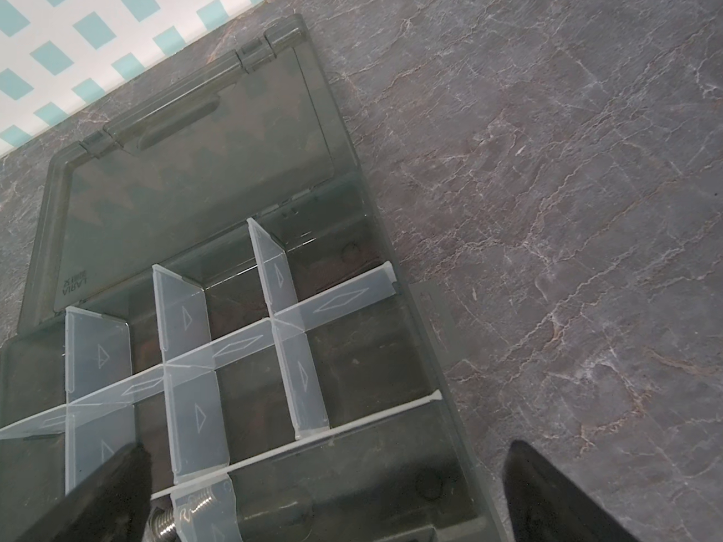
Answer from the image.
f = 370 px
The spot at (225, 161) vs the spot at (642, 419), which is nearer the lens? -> It's the spot at (642, 419).
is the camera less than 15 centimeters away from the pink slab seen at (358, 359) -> I can't spot any pink slab.
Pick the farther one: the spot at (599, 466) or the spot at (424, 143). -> The spot at (424, 143) is farther.
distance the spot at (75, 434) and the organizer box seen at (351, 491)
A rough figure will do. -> Around 17 centimeters, point to point.
